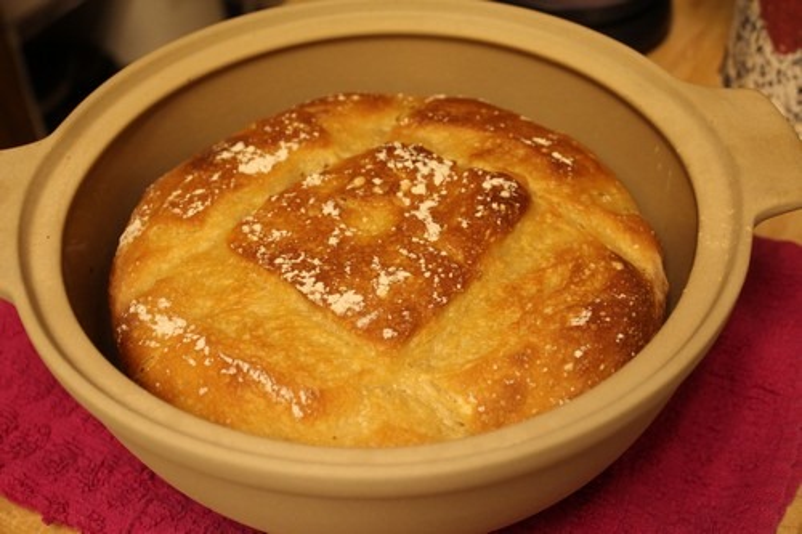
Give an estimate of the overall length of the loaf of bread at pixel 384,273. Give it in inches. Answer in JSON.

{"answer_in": 8.9}

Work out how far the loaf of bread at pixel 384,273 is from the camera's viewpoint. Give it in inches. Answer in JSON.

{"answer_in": 22.2}

